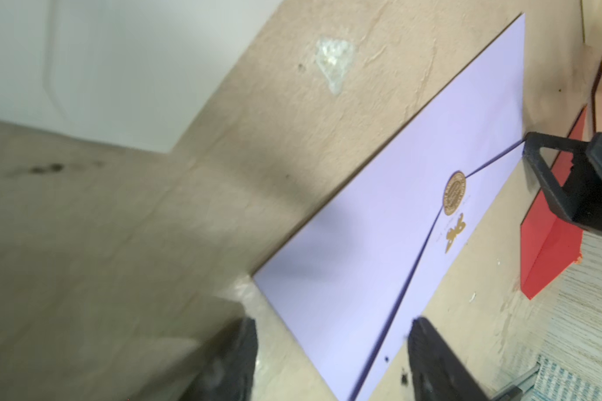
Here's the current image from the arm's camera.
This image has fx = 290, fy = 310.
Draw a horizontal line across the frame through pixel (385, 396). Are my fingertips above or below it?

above

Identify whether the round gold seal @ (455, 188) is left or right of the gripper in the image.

right

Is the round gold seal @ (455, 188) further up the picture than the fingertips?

yes

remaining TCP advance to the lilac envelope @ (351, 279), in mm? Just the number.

30

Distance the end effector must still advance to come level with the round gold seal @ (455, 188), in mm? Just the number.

90

